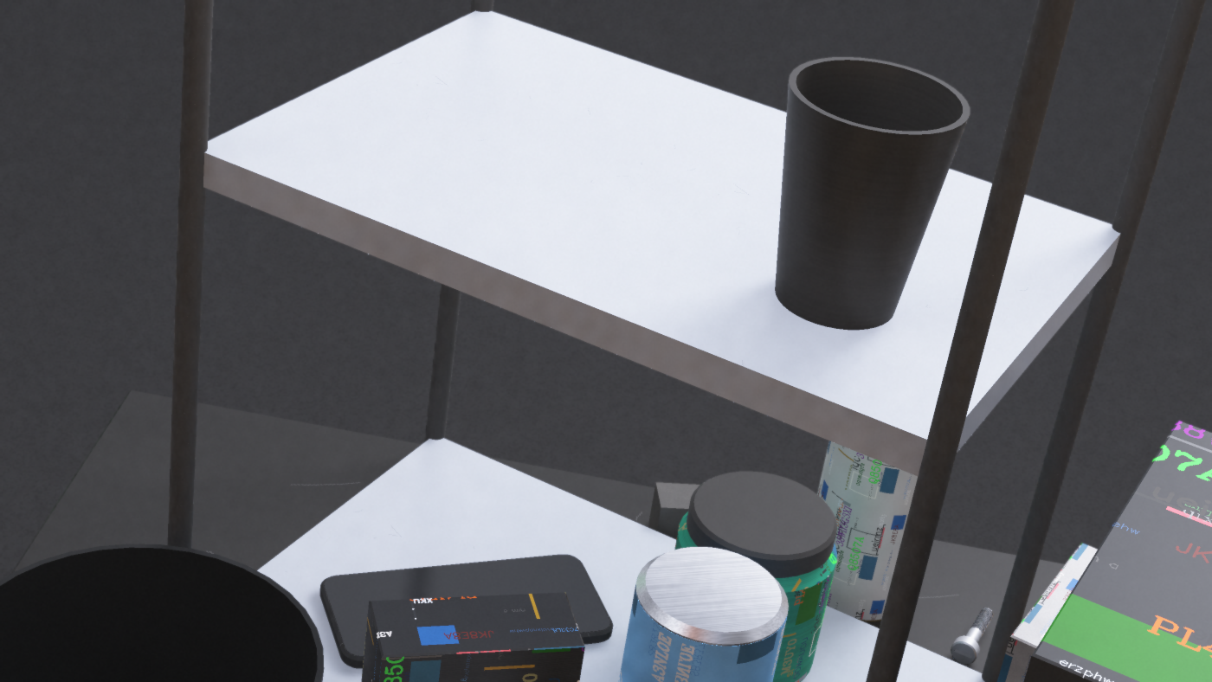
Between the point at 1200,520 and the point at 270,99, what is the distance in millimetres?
2987

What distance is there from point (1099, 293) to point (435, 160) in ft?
1.079

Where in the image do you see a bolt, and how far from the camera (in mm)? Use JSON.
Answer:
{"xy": [969, 643], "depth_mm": 1164}

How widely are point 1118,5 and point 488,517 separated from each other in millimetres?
3705

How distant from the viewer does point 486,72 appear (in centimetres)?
105.4

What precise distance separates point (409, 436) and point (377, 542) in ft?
5.201

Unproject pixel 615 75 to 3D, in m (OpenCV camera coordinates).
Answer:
(0.005, -0.138, 1.073)

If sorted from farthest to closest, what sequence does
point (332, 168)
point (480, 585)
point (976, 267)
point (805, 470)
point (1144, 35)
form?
point (1144, 35) > point (805, 470) > point (480, 585) > point (332, 168) > point (976, 267)

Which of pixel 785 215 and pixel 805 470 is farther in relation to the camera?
pixel 805 470

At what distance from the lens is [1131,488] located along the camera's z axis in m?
2.875

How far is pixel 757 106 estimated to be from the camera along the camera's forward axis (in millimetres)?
1062

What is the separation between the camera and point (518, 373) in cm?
292.1

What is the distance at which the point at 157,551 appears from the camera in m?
1.012

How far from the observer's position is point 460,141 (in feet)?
3.215

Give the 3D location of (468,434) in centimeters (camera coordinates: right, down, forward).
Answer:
(-18.4, 12.6, 277.0)

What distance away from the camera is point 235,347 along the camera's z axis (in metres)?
2.880

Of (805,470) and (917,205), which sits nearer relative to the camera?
(917,205)

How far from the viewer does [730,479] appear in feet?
3.605
